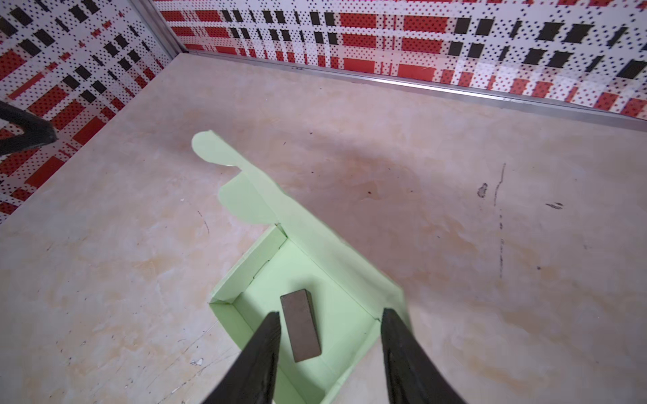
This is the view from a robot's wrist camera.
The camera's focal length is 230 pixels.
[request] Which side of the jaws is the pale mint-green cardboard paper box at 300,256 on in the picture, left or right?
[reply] left
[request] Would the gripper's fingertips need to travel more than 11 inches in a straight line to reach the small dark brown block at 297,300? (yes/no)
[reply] no
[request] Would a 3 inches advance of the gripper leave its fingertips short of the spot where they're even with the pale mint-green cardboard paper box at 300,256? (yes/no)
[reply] yes
